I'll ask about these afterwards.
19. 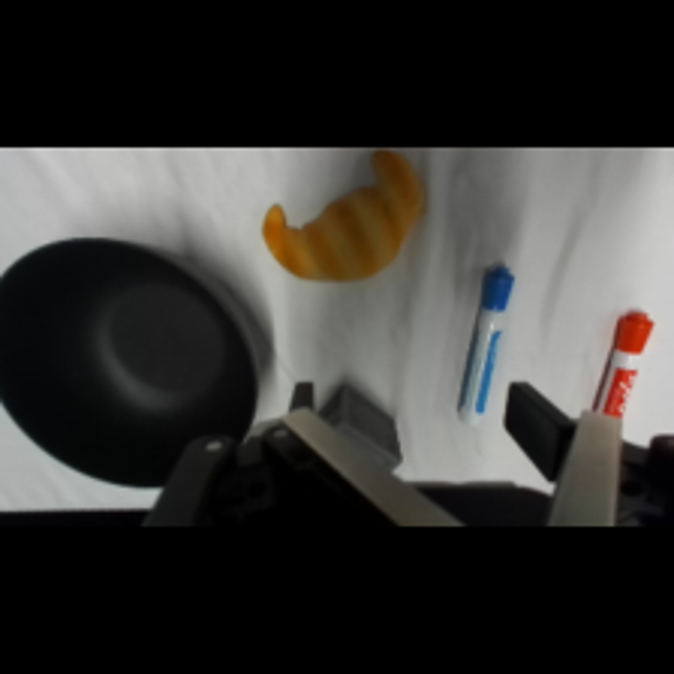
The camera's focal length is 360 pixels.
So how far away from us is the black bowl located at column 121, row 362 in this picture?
29 centimetres
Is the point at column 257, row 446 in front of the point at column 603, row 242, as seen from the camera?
Yep
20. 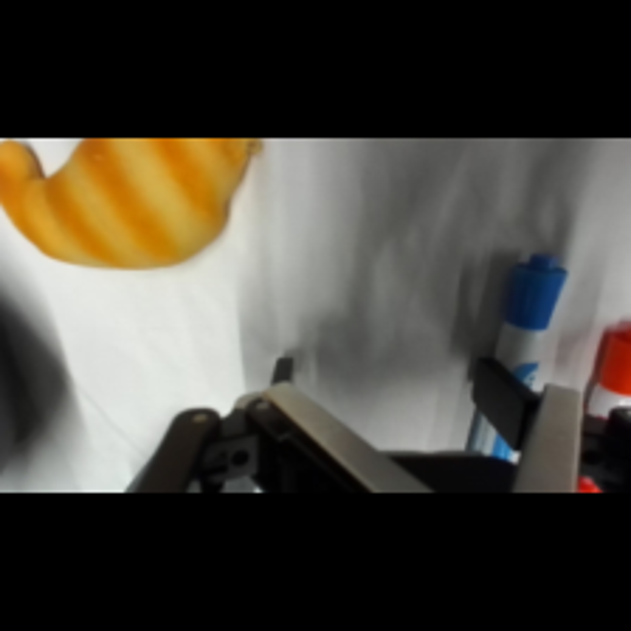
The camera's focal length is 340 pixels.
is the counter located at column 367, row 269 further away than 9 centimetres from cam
Yep
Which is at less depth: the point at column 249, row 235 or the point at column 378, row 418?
The point at column 249, row 235
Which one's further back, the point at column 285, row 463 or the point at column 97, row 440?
The point at column 97, row 440
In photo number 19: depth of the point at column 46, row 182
24 centimetres
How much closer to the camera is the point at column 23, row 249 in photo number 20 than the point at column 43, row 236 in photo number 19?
11 centimetres
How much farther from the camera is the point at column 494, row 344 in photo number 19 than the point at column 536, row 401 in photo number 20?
16 centimetres
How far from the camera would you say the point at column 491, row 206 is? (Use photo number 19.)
24 centimetres
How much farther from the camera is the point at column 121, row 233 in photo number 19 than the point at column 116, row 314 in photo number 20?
10 centimetres
